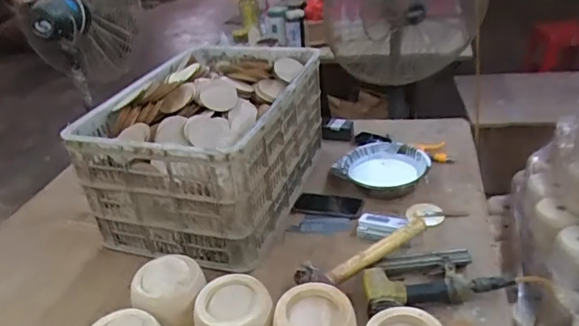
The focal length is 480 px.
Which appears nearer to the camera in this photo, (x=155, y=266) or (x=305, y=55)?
(x=155, y=266)

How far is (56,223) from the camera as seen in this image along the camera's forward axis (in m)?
1.143

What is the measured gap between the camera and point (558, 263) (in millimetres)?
1249

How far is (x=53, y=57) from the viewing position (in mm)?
1526

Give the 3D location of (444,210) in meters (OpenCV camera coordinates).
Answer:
(0.346, 0.106, 1.081)

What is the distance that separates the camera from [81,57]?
4.915 ft

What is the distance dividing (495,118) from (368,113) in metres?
0.518

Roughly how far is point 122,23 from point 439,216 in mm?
1158

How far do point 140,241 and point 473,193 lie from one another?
75.0 centimetres

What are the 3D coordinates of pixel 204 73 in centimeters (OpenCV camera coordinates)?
(-20.1, -21.2, 114.7)

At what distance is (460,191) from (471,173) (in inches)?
2.67

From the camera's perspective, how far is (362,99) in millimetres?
1942

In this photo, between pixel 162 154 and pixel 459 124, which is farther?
pixel 459 124

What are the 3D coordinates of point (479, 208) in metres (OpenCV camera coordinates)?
(0.420, 0.099, 1.069)

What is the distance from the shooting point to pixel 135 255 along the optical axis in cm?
104.0

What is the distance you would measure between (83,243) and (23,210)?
289 mm

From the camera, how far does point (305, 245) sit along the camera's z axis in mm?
1037

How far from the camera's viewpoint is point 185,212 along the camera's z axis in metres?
0.955

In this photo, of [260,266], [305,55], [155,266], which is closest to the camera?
[155,266]

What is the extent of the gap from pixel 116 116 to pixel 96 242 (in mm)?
280

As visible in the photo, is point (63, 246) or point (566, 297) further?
point (566, 297)

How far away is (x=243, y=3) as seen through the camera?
6.785ft

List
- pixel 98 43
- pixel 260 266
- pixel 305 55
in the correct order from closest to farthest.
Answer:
1. pixel 260 266
2. pixel 305 55
3. pixel 98 43
